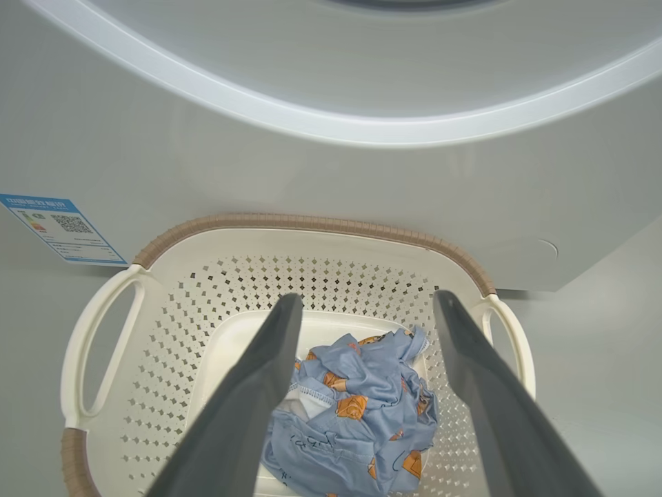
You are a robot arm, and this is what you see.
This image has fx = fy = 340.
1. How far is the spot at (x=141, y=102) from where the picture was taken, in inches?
It's about 8.4 inches away.
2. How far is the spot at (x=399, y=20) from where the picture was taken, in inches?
It's about 7.3 inches away.
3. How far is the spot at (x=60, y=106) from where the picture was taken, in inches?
It's about 8.6 inches away.
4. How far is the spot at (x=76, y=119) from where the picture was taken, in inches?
It's about 8.9 inches away.
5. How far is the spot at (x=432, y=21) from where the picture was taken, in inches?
It's about 7.3 inches away.
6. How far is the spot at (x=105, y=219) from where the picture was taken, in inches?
It's about 12.4 inches away.
